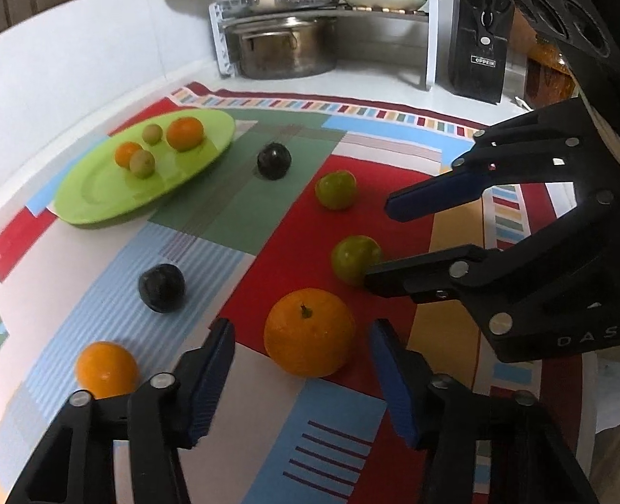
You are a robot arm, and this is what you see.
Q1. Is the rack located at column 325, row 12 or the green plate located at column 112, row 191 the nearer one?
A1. The green plate

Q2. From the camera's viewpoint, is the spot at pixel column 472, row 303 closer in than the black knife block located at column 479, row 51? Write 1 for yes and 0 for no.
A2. 1

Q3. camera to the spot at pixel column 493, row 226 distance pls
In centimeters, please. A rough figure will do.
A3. About 19 centimeters

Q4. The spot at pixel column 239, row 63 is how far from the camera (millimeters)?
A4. About 504 millimeters

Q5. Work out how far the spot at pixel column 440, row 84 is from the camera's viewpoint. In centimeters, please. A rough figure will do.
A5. About 43 centimeters

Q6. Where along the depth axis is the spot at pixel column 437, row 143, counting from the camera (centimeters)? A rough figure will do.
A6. About 27 centimeters

